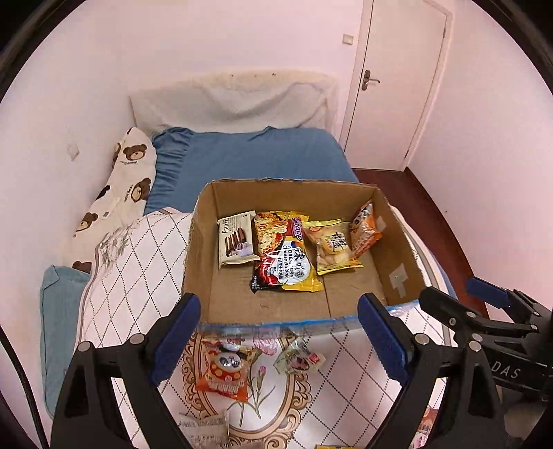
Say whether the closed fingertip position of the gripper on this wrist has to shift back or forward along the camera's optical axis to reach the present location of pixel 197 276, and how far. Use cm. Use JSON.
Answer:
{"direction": "forward", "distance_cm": 16.0}

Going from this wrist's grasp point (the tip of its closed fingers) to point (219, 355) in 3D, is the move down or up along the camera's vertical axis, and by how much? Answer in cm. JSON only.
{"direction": "down", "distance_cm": 14.9}

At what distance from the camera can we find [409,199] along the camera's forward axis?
5.905ft

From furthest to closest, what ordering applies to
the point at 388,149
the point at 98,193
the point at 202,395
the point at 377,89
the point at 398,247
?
the point at 388,149 > the point at 377,89 > the point at 98,193 > the point at 398,247 > the point at 202,395

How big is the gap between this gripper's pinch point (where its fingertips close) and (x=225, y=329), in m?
0.147

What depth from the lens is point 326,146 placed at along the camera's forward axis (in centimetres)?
133.9

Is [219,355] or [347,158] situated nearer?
[219,355]

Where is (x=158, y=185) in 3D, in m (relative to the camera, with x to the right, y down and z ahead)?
(-0.698, -0.284, 1.062)

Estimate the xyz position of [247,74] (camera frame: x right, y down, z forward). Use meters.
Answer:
(-0.215, -1.116, 1.161)

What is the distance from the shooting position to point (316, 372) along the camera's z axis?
0.944 ft

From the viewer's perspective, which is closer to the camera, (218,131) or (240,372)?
(240,372)

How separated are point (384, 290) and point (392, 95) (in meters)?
1.856

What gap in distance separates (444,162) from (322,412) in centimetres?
218.3

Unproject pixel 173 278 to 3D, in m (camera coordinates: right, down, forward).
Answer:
(-0.199, 0.084, 0.360)

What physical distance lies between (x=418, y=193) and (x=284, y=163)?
1.596 m

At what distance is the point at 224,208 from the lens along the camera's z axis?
0.412 m

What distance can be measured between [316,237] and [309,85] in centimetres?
139.1

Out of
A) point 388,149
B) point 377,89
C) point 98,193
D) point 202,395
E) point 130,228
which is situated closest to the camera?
point 202,395

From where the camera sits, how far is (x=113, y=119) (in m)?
0.953

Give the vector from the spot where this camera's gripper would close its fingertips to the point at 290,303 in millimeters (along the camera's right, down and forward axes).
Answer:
(21, 82, 215)

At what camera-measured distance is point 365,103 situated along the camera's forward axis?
1455 mm

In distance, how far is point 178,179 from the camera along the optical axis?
109.9 centimetres

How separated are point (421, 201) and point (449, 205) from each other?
32.1 cm

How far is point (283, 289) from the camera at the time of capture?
35.7cm

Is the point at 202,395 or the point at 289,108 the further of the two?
the point at 289,108

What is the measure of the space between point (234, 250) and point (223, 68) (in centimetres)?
144.8

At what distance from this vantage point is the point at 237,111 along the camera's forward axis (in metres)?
1.338
